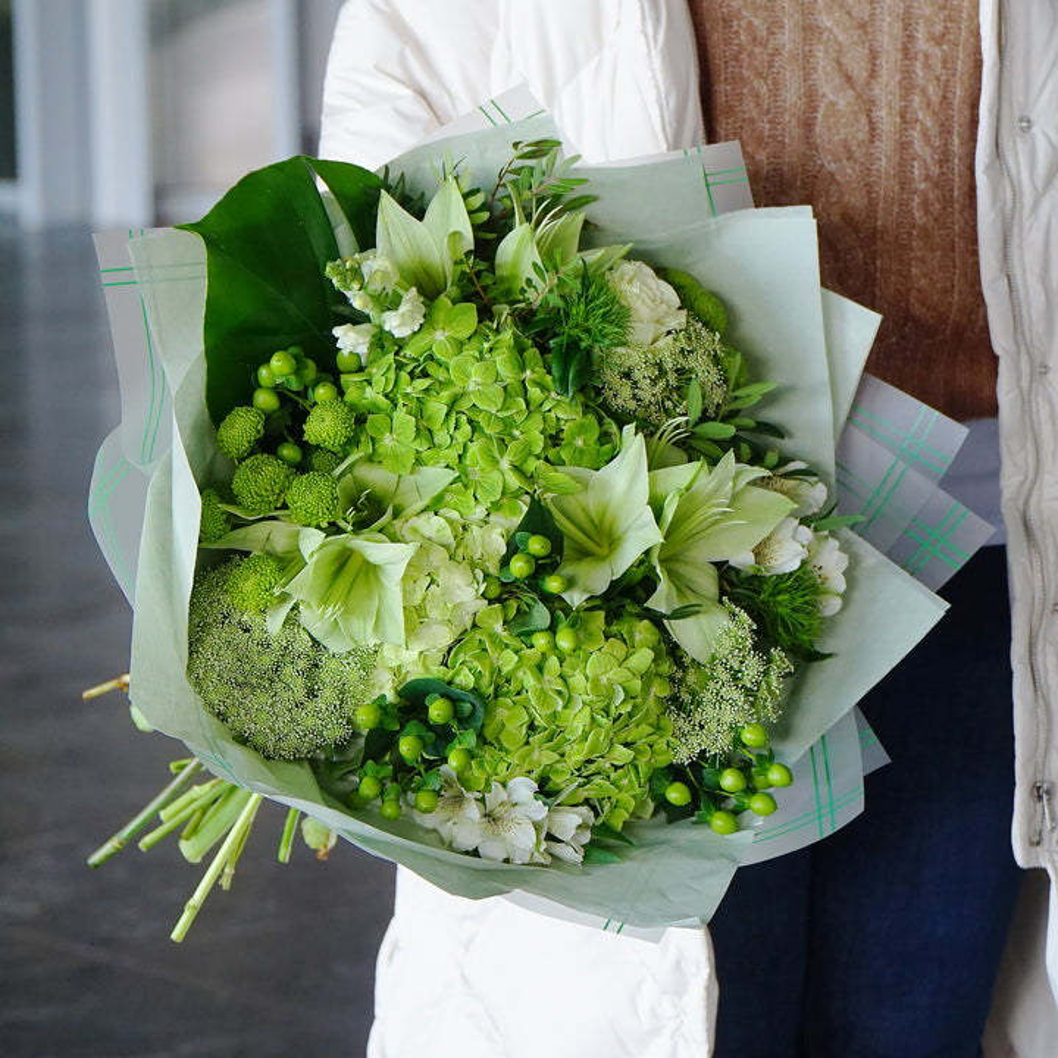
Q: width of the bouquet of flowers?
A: I'd put it at 44.5cm.
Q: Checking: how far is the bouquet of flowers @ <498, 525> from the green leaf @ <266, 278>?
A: Around 18.0cm.
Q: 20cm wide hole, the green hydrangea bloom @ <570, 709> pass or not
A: yes
